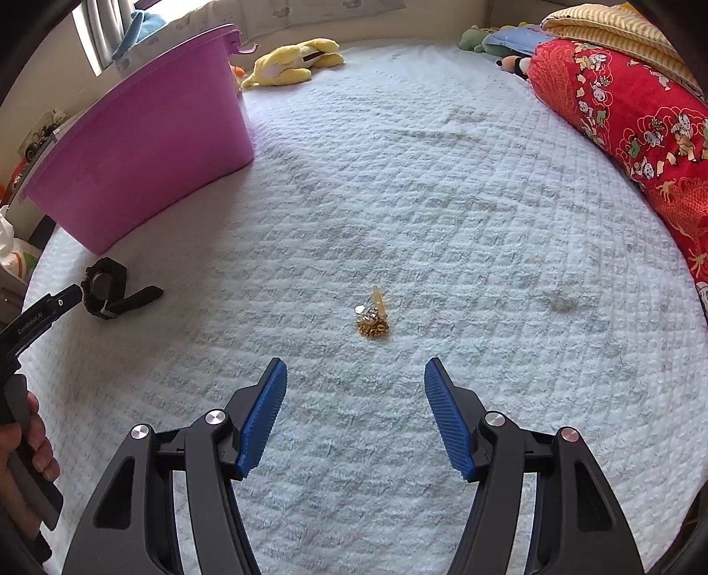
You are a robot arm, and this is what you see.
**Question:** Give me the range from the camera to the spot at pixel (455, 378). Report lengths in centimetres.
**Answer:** 14.5 centimetres

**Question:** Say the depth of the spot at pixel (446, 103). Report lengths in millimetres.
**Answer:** 327 millimetres

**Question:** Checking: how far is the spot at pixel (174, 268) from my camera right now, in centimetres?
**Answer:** 22.0 centimetres

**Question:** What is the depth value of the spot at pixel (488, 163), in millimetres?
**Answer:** 240 millimetres

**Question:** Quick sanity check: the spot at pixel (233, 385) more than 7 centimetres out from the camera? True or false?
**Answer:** true

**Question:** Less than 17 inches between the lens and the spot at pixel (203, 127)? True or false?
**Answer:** true

